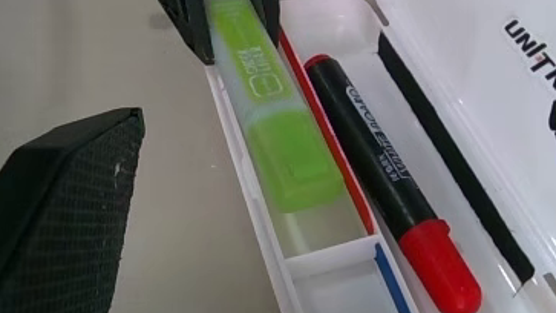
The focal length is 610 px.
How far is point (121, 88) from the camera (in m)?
0.288
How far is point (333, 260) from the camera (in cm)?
22.6
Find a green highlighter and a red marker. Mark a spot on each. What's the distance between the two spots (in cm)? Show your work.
Green highlighter: pixel (297, 171), depth ≈ 22.8 cm
Red marker: pixel (420, 232), depth ≈ 22.3 cm
Gap across the image ≈ 5.0 cm
Depth gap = 22.8 − 22.3 = 0.5 cm
Total distance = √(gap across the image² + depth gap²) = √(5.0² + 0.5²) = 5.0 cm
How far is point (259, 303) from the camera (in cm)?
22.1
